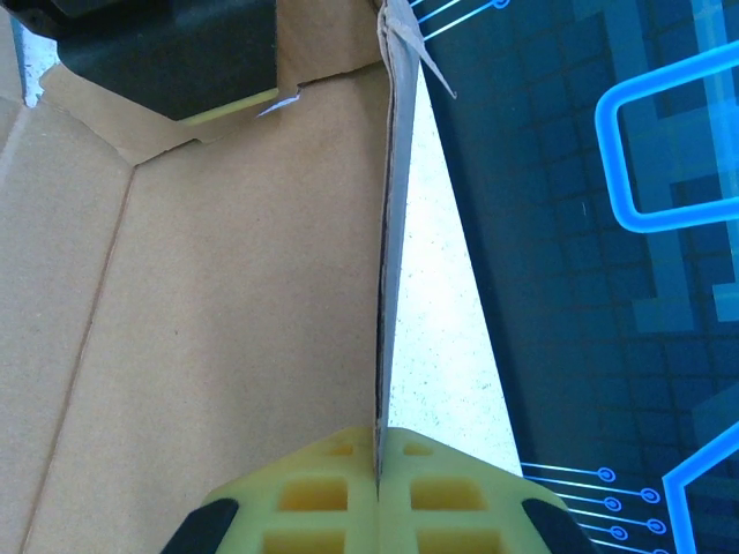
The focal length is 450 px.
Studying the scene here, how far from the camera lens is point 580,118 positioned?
16.10 inches

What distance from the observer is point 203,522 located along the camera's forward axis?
0.192ft

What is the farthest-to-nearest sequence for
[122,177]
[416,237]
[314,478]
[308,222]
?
[416,237]
[122,177]
[308,222]
[314,478]

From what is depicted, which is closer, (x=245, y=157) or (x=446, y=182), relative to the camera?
(x=245, y=157)

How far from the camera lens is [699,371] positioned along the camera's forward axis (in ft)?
1.345

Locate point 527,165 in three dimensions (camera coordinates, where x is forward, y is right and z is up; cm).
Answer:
(44.9, 15.5, 11.6)

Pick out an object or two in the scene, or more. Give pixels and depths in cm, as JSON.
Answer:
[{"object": "box", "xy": [232, 300], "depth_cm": 17.9}]

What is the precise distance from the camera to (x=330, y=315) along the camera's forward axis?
0.153m

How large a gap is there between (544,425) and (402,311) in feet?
0.846

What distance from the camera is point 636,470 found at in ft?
1.539

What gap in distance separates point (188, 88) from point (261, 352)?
9.1 centimetres

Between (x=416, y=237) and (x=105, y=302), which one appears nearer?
(x=105, y=302)

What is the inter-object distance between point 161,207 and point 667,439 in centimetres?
49.3

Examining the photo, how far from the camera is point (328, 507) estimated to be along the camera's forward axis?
0.237 feet

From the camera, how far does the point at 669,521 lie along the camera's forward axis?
1.523 feet

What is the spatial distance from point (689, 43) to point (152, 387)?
44.4cm

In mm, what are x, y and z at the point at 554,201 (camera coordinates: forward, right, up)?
(443, 180, 79)

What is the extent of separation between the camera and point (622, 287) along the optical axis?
428 mm
